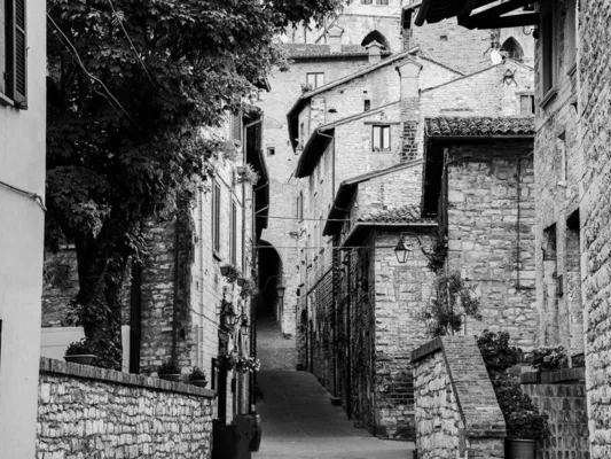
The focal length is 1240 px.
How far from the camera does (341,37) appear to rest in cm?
6711

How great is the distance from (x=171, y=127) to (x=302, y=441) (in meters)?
13.6

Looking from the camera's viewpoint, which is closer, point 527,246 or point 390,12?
point 527,246

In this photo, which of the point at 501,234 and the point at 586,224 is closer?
the point at 586,224

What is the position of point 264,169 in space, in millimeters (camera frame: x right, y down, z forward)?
(-1151, -1678, 34700)

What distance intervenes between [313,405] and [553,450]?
22.7 metres

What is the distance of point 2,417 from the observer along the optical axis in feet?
27.6

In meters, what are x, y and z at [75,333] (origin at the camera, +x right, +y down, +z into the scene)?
(-3.52, 1.58, 19.03)

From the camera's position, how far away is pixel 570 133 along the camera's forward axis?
15001mm

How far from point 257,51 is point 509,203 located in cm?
813

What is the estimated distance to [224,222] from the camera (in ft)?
87.3

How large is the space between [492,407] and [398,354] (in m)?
14.7

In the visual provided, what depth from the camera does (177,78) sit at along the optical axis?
46.0ft

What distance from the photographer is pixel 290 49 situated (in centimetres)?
6214

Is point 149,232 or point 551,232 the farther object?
point 149,232

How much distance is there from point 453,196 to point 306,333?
27.5 meters

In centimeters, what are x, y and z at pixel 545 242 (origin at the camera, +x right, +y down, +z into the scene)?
(317, 17, 1645)

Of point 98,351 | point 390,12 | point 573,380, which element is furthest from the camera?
point 390,12

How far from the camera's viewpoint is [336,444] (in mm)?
25729

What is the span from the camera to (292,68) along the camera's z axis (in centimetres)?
5848

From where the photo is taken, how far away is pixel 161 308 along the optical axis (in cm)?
2095

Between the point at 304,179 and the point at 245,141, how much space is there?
1920 centimetres

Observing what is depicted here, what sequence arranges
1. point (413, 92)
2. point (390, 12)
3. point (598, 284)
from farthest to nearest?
1. point (390, 12)
2. point (413, 92)
3. point (598, 284)
